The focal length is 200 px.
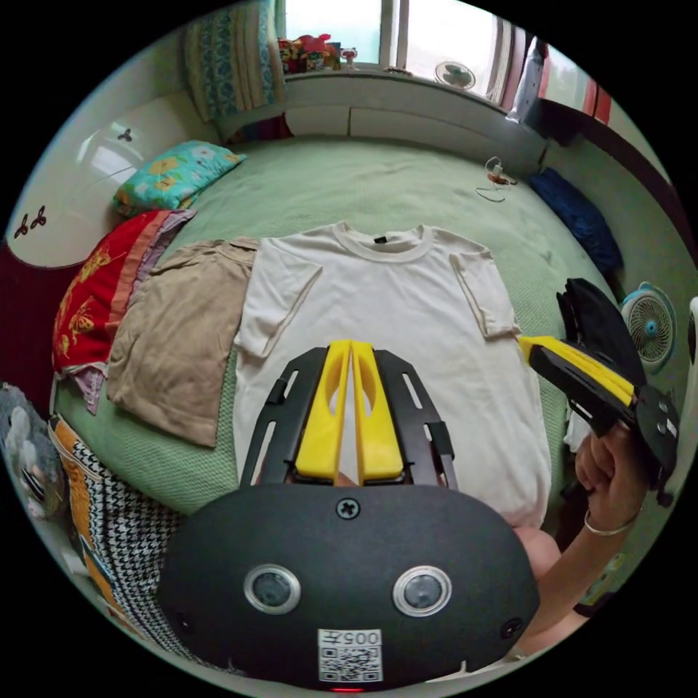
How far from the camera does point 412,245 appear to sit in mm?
414

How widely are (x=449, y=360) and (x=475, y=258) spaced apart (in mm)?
296

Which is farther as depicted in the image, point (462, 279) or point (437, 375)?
point (462, 279)

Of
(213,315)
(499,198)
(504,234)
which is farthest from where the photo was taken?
(499,198)

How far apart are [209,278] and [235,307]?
101 millimetres

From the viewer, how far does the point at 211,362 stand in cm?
30.4

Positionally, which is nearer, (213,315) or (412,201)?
(213,315)

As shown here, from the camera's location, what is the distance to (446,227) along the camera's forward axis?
47.8cm

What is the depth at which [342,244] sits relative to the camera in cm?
41.0

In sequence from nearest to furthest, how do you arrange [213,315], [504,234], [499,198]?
[213,315] → [504,234] → [499,198]

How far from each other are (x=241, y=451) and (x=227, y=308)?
0.842ft

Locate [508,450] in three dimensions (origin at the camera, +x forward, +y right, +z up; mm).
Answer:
(278, 279, -171)

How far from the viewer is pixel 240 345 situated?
326mm

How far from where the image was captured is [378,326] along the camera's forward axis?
0.357m

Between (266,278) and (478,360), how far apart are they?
1.444 feet

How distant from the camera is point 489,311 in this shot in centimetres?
36.5

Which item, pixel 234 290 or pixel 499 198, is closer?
pixel 234 290

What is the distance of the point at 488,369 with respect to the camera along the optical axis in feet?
1.094

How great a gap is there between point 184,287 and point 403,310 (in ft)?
1.503

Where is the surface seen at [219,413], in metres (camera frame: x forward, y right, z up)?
(0.303, -0.231, -0.101)

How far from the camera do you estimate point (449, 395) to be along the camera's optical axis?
1.051ft

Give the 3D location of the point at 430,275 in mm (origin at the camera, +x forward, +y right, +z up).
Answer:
(401, 168, 169)

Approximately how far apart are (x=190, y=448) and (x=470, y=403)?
0.507 metres
